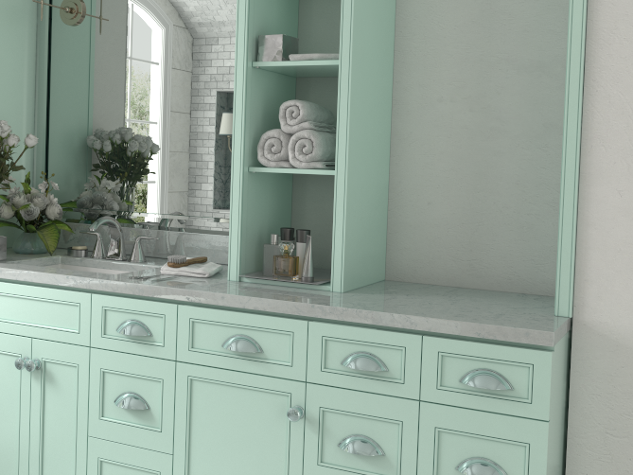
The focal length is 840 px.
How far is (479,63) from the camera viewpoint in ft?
10.8

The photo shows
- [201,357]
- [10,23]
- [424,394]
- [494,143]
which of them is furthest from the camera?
[10,23]

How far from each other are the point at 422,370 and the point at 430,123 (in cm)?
112

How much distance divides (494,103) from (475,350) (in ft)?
3.63

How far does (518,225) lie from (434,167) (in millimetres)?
406

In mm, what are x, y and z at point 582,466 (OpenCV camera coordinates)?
(875, 751, 2814)

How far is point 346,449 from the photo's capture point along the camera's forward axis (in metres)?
2.81

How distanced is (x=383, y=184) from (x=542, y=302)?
791mm

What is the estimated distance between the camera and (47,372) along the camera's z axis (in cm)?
340

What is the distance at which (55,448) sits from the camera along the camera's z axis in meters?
3.40

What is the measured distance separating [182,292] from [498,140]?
1.35m

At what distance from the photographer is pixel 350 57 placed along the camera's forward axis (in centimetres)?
305

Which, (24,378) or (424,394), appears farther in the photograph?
(24,378)

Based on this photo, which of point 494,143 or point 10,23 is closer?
point 494,143

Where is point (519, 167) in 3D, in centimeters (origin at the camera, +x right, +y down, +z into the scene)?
(79, -27, 325)

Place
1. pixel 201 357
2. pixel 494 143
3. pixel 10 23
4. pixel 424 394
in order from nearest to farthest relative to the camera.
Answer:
pixel 424 394 → pixel 201 357 → pixel 494 143 → pixel 10 23

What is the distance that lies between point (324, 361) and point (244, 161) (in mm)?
887

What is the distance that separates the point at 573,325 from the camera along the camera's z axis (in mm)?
2794

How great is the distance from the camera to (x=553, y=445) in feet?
8.69

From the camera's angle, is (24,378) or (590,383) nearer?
(590,383)

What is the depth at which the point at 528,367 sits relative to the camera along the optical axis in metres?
2.57

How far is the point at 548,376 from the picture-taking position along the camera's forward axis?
8.34ft

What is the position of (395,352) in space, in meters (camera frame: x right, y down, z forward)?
(0.26, 0.37, 2.75)
